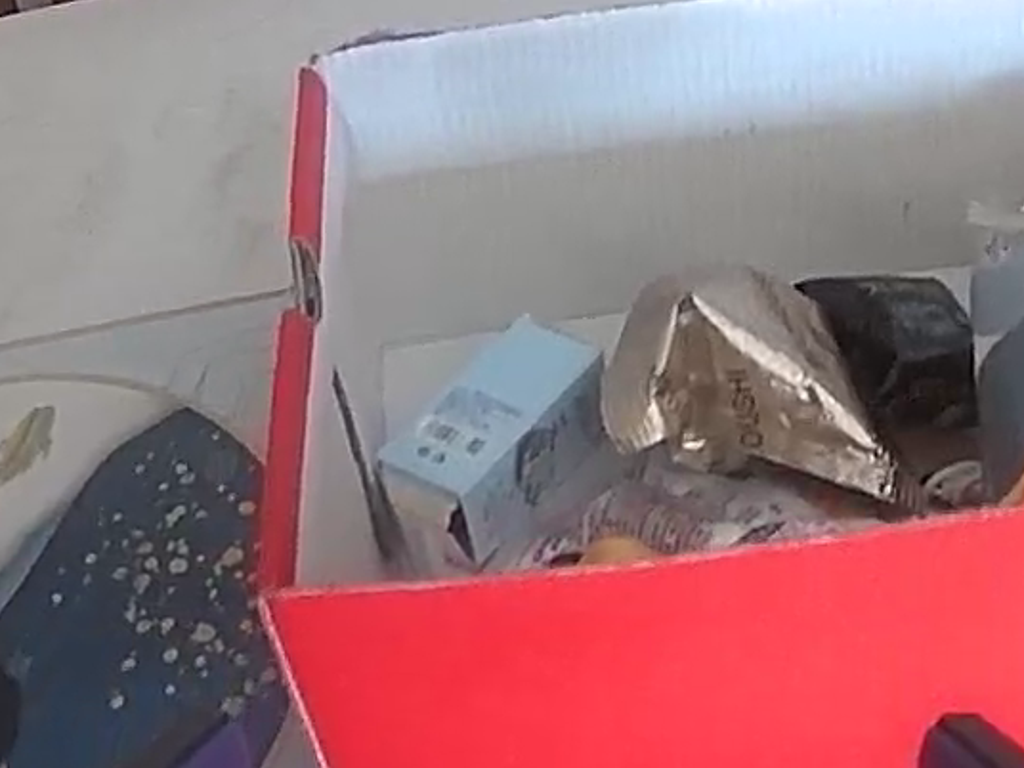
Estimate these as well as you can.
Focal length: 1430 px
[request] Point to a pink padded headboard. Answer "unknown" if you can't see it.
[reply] unknown
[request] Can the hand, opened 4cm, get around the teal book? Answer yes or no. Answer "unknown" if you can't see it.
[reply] unknown
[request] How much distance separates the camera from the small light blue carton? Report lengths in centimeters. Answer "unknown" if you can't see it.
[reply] Around 38.6cm
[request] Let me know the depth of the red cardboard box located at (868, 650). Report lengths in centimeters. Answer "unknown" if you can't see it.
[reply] Around 27.6cm
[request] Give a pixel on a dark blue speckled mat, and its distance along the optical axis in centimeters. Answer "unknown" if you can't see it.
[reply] (123, 576), 40.7cm
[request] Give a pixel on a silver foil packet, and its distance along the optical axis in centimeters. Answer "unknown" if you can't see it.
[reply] (736, 383), 37.4cm
